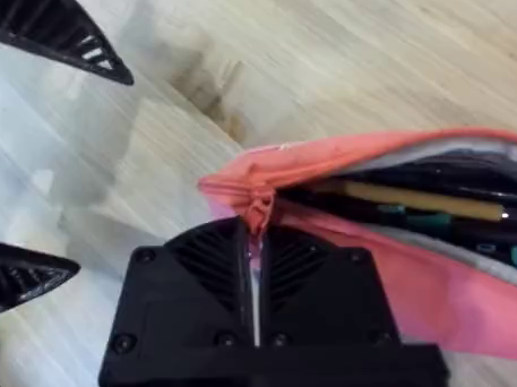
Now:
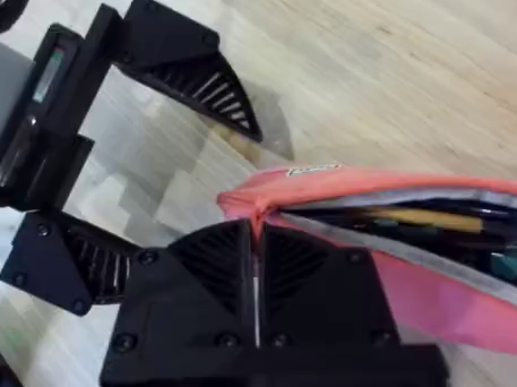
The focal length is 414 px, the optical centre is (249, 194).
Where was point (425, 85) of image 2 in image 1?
[439, 46]
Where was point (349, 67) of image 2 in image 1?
[348, 26]
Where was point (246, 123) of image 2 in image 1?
moved
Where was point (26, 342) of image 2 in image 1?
out of view
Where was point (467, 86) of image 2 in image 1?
[489, 47]
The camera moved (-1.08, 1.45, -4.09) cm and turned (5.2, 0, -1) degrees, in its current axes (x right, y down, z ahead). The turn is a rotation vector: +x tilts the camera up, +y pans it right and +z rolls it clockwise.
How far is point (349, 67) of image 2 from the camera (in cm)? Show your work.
Same point in image 1: (348, 26)
Lens distortion: small
With the camera's turn undone = (348, 26) rotated by (-5.2, 0, 1) degrees = (347, 70)
Disparity in y = 70 − 67 = 3 px, too small to triangulate
Estimated depth ≈ 32.6 cm
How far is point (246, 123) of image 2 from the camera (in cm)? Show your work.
Same point in image 1: it moved, so can't triangulate
Estimated depth ≈ 26.3 cm
